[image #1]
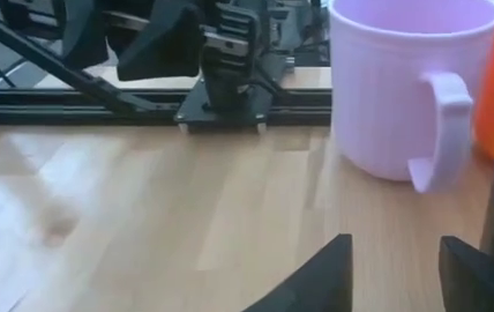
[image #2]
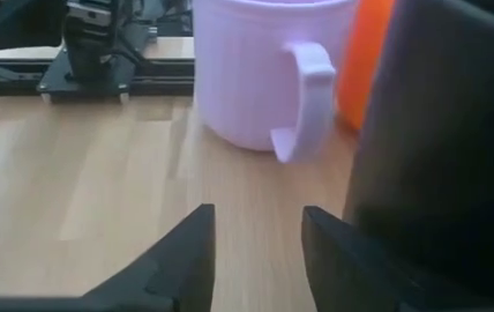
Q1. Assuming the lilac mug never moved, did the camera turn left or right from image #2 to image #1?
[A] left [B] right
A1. [A] left

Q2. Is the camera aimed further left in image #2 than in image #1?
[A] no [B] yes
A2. [A] no

